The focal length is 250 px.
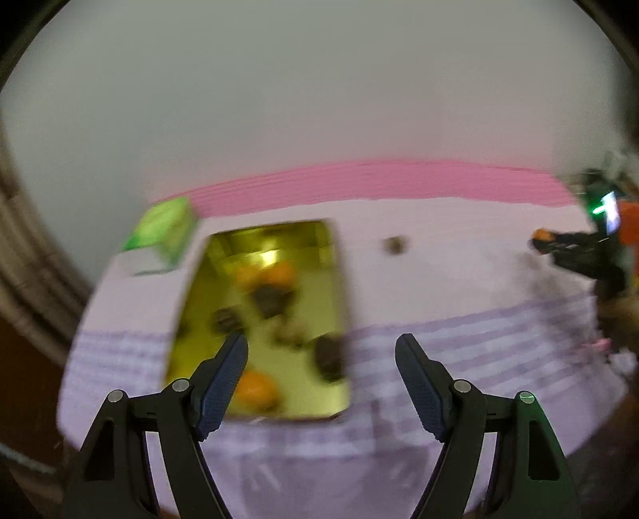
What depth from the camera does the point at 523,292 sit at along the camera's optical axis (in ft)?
0.85

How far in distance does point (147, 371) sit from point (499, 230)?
57.4 cm

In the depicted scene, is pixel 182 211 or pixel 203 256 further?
pixel 182 211

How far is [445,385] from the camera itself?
0.234ft

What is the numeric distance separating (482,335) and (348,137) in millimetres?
447

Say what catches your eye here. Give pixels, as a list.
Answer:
- gold tin (335, 280)

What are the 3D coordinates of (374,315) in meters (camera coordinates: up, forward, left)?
(-0.050, 0.271, -0.060)

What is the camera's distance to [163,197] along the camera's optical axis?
52.3 centimetres

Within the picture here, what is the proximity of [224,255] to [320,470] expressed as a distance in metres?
0.30

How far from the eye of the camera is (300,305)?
290 mm

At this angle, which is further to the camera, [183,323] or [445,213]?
[445,213]

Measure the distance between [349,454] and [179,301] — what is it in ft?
0.95

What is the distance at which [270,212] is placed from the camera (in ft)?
1.41

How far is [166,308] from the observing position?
11.81 inches

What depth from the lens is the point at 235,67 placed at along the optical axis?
0.33 metres

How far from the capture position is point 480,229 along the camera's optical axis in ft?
1.15

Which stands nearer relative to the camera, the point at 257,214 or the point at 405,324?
the point at 405,324

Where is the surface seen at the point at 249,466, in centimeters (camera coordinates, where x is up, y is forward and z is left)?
(-18.4, 16.9, 6.7)
